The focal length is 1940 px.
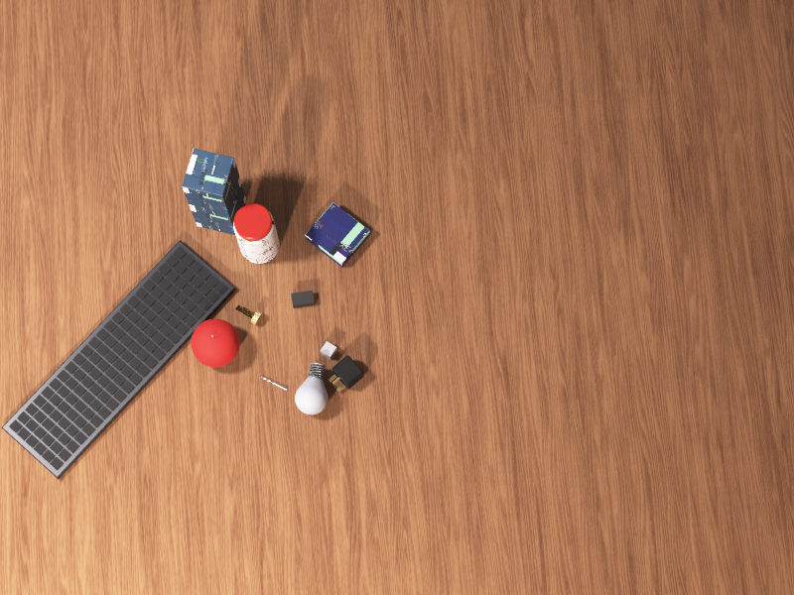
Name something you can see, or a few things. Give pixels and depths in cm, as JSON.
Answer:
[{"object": "keyboard", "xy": [118, 359], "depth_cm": 324.5}, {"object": "plug", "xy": [346, 373], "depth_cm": 321.3}]

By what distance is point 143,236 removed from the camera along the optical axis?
130.79 inches

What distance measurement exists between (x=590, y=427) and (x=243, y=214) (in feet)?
2.205

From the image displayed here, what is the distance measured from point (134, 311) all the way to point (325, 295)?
0.322 metres

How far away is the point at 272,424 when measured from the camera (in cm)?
322.6

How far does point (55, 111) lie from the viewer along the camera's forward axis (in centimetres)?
338.9

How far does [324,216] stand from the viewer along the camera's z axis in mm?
3298

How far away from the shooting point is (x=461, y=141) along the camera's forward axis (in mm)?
3358

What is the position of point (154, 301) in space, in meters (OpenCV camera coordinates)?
(-0.409, 0.008, 3.272)

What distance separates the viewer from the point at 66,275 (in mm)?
3306

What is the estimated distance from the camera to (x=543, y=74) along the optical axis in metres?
3.389

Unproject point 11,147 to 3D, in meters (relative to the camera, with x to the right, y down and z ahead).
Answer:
(-0.670, -0.261, 3.372)

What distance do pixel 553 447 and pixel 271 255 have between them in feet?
1.882

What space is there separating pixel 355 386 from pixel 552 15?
0.753 meters

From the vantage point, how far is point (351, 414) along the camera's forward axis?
3.229 meters
